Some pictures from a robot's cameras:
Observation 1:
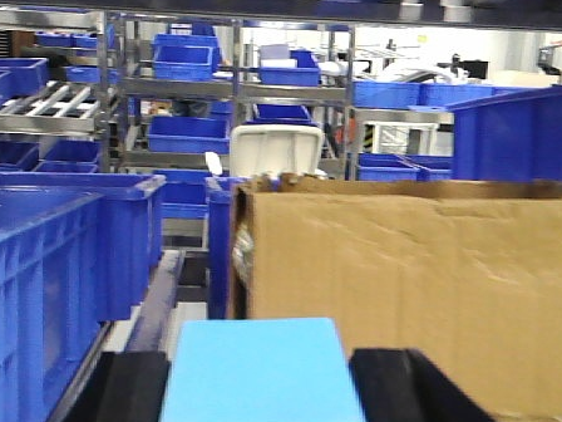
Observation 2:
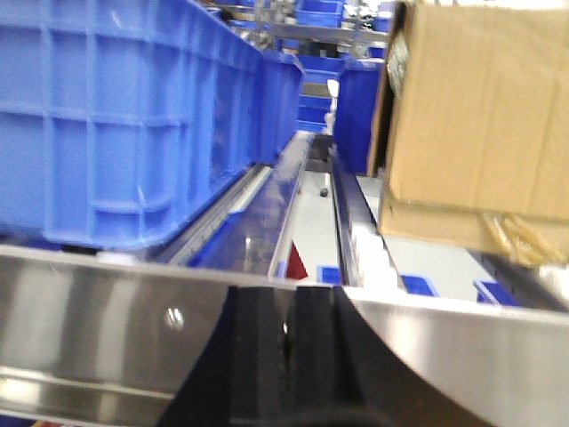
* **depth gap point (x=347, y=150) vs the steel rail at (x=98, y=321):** 52 centimetres
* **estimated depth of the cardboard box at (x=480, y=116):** 33 centimetres
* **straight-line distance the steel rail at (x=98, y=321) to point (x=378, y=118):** 26 centimetres
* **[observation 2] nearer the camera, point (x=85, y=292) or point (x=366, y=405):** Point (x=366, y=405)
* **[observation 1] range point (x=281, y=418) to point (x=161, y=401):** 2 centimetres
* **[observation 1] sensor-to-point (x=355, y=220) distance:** 44 centimetres
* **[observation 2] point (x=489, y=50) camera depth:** 32 centimetres
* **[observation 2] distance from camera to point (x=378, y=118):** 37 centimetres
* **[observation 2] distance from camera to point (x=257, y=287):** 11 centimetres
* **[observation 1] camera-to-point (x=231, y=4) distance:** 106 centimetres
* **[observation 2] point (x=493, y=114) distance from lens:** 33 centimetres
